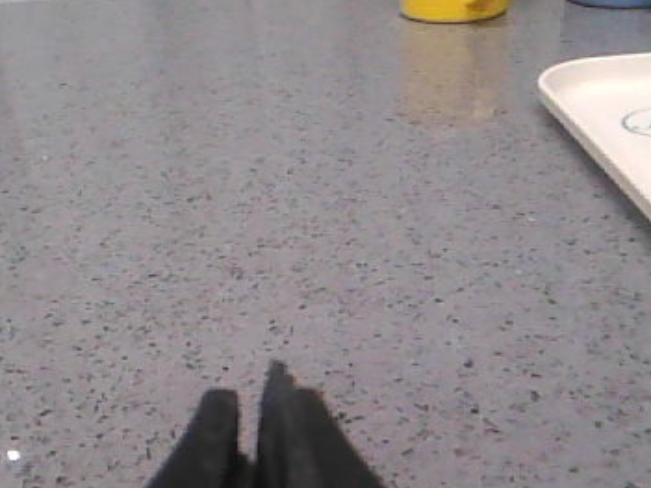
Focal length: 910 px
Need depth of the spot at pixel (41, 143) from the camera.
16.2 in
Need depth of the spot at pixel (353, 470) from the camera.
3.8 in
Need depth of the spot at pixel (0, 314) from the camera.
11.0 in
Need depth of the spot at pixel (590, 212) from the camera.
12.9 in
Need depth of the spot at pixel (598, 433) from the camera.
8.7 in
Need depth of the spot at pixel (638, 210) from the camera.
12.8 in
